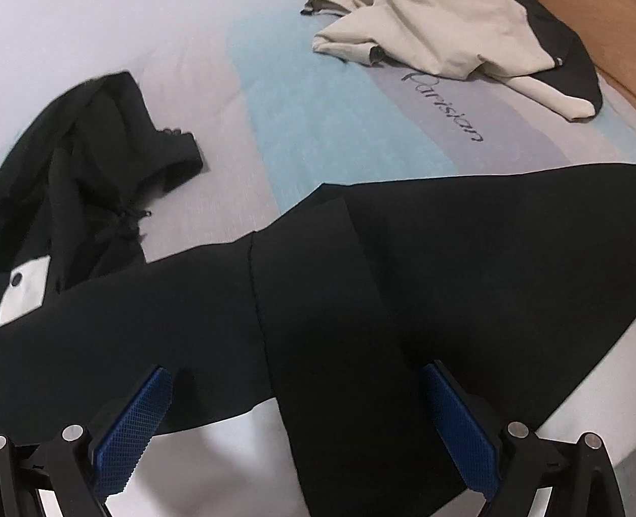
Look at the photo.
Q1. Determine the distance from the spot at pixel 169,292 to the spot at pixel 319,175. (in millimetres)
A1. 152

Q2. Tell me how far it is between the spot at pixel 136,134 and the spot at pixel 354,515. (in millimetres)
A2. 352

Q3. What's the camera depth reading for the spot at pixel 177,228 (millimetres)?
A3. 214

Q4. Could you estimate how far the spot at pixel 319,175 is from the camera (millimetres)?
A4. 242

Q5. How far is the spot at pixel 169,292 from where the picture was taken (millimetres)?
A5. 133

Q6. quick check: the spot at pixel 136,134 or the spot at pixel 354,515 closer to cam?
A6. spot at pixel 354,515

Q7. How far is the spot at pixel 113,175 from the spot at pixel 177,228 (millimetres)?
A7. 87

